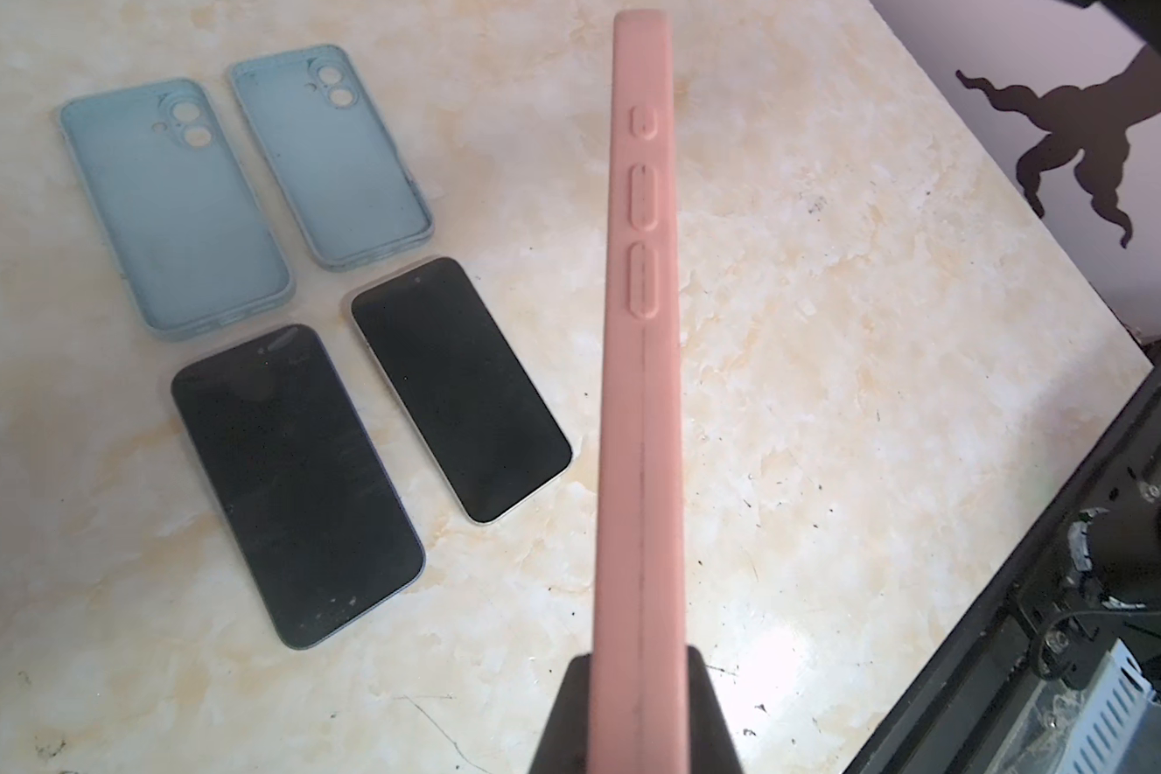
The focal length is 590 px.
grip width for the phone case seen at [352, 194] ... 7.4 centimetres
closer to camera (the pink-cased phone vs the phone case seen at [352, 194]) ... The pink-cased phone
